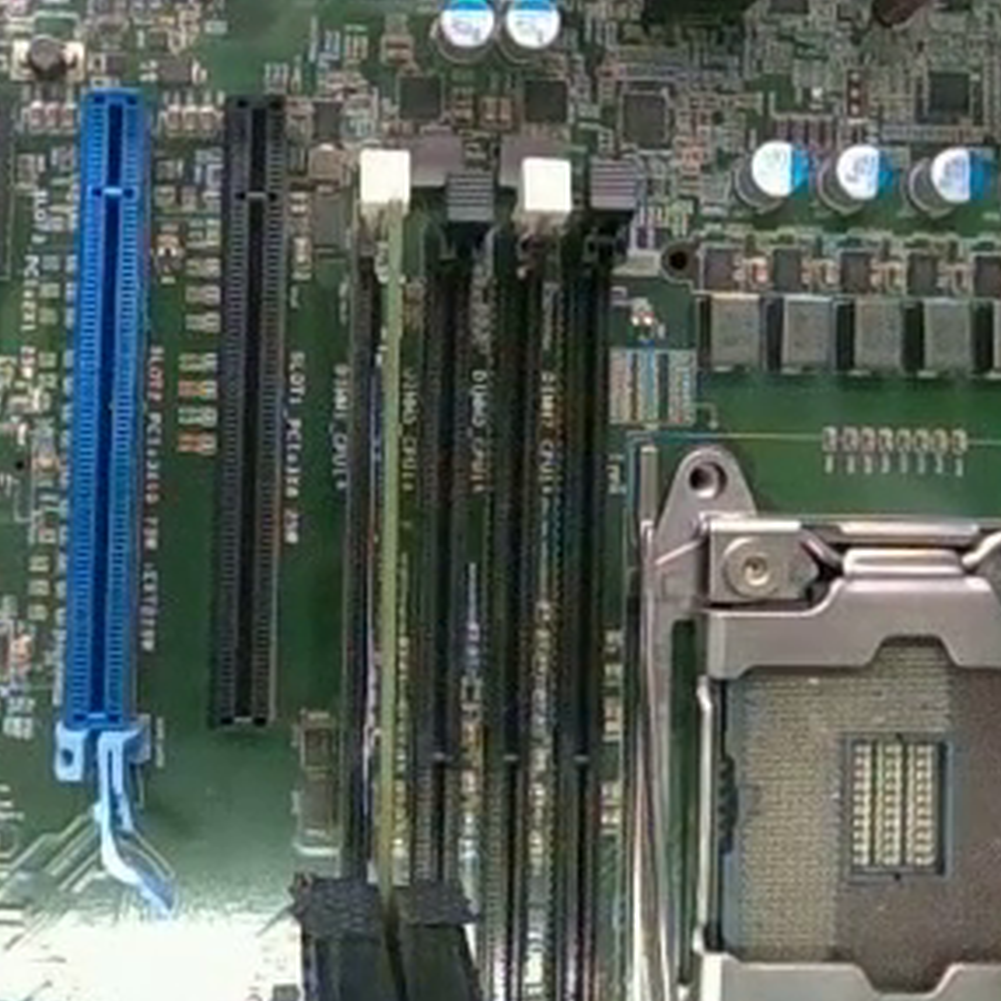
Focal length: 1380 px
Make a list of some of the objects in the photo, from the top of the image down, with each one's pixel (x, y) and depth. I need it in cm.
- cylindrical capacitor: [768, 176], 19.9 cm
- cylindrical capacitor: [848, 180], 19.9 cm
- cylindrical capacitor: [946, 183], 19.9 cm
- black expansion slot: [253, 302], 20.2 cm

